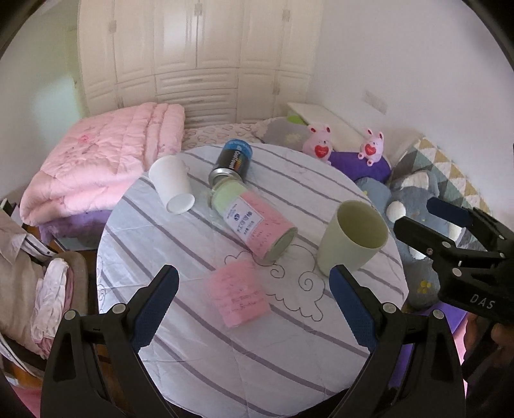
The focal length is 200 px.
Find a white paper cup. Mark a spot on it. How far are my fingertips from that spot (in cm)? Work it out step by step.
Where the fingertips would meet: pixel (252, 263), depth ≈ 13.1 cm
White paper cup: pixel (171, 185), depth ≈ 29.5 cm
Forward = object depth − fingertip depth = 29.5 − 13.1 = 16.4 cm
Right of the fingertips ≈ -12.8 cm
Down from the fingertips ≈ -7.7 cm
Total distance = √(forward² + right² + down²) = √(16.4² + (-12.8)² + (-7.7)²) = 22.2 cm
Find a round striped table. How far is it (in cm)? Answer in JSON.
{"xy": [224, 353], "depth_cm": 18.7}
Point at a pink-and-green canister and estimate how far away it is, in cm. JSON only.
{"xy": [253, 221], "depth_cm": 25.4}
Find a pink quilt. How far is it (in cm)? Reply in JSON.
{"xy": [96, 160], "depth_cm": 65.5}
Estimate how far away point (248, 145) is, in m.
0.390
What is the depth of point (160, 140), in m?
0.921
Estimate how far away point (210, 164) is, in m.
0.421
